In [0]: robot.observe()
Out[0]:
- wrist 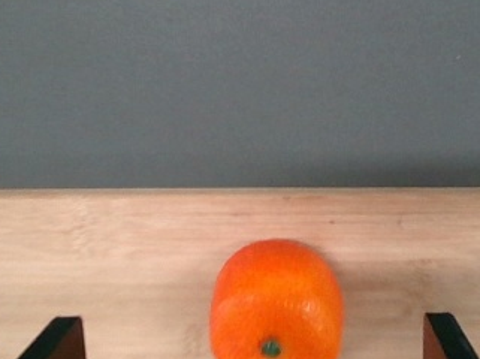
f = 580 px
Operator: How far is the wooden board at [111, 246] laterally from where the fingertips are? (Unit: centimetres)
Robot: 8.8 cm left
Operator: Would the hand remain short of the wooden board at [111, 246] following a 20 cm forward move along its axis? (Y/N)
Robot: N
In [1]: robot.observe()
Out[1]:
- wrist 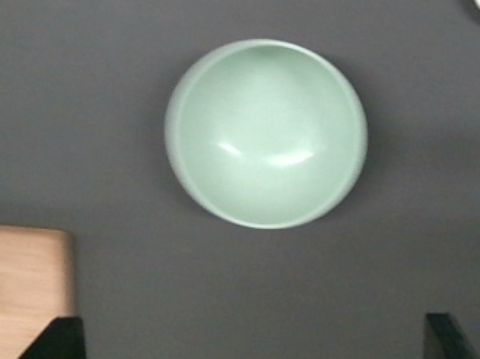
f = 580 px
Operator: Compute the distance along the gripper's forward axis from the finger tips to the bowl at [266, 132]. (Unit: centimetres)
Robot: around 29.3 cm
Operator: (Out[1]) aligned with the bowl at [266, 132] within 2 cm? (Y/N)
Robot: N
